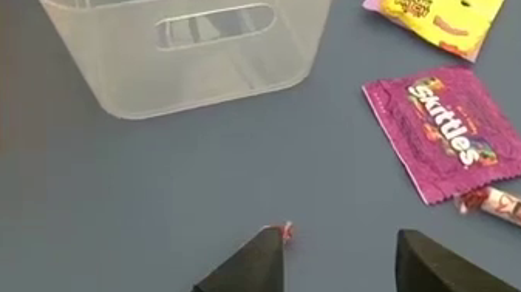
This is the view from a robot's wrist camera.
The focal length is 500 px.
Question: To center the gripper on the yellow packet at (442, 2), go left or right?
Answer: Looks like right.

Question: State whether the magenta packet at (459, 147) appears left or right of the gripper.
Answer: Right, judging by the image.

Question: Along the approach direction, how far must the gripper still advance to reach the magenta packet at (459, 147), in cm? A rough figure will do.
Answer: 16 centimetres from the fingertips.

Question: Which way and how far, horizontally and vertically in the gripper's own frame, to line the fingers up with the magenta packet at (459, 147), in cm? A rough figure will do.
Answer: It's 8 centimetres right and 3 centimetres down in the gripper's frame.

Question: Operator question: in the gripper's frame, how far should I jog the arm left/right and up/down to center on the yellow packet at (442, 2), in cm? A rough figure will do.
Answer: The sideways and vertical offset from the gripper's axis to the yellow packet at (442, 2) is 8 centimetres right and 4 centimetres up.

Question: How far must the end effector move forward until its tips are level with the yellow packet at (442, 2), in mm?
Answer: I'd say 246 millimetres.

